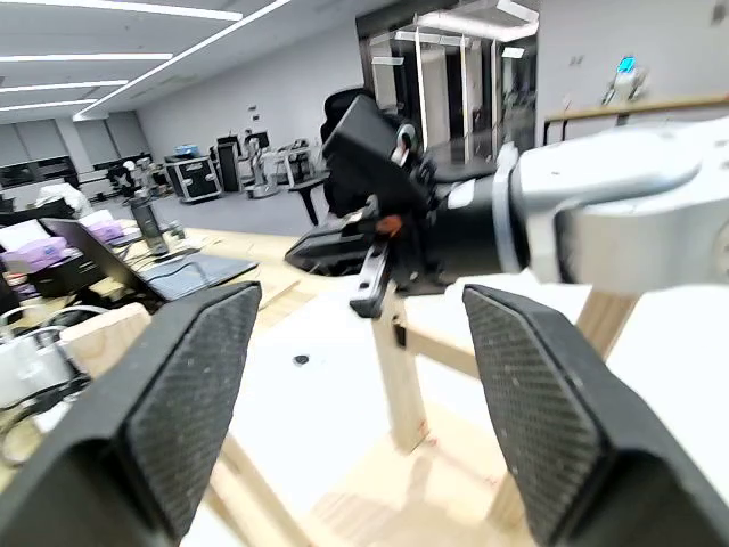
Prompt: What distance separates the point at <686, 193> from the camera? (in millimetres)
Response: 141 millimetres

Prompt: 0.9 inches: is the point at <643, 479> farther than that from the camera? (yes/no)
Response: Yes

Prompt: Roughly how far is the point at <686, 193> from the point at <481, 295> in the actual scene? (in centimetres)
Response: 12.0 centimetres

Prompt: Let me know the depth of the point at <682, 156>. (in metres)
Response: 0.146 metres

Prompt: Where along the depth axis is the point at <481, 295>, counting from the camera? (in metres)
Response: 0.090 metres

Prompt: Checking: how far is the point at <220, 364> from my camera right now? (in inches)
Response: 3.0 inches

